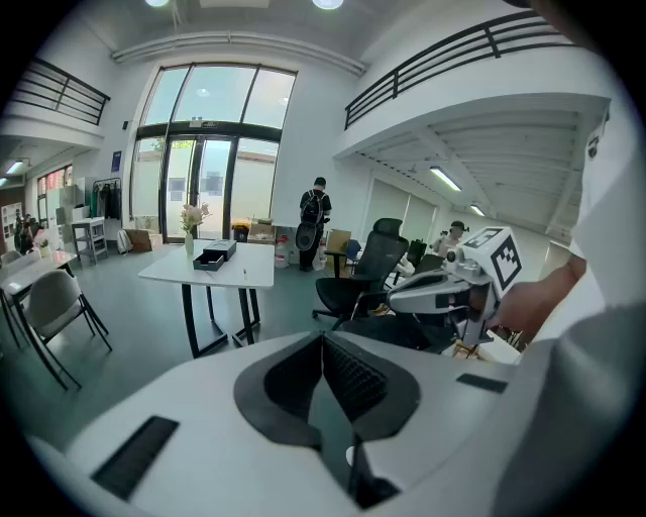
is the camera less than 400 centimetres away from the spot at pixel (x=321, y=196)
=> Yes
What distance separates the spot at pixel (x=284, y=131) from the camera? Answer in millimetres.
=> 2682 millimetres
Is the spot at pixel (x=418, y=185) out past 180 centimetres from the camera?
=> Yes
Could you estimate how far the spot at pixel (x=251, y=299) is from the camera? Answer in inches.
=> 49.0 inches
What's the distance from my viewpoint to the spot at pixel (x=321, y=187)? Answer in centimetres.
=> 254.8 centimetres
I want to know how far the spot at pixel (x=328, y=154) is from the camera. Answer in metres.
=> 3.103 metres
